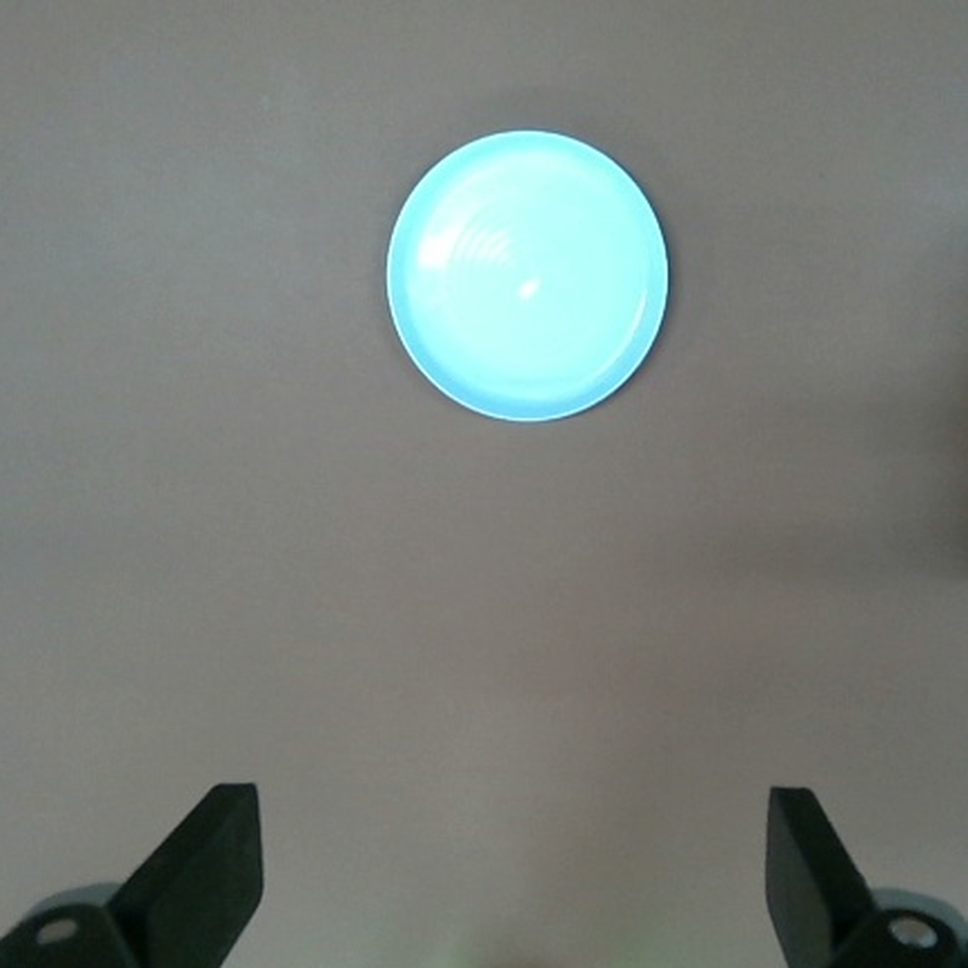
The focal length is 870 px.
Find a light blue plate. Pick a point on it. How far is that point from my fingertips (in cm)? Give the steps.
Where the fingertips would meet: at (513, 834), depth ≈ 16.4 cm
Light blue plate: at (528, 270), depth ≈ 57.4 cm
Ahead = object depth − fingertip depth = 57.4 − 16.4 = 41.0 cm
Right of the fingertips ≈ -1.6 cm
Down from the fingertips ≈ -22.1 cm
Total distance = √(ahead² + right² + down²) = √(41.0² + (-1.6)² + (-22.1)²) = 46.6 cm
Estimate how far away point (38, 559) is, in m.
0.646
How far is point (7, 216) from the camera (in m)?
0.589
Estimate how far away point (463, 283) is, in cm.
57.8
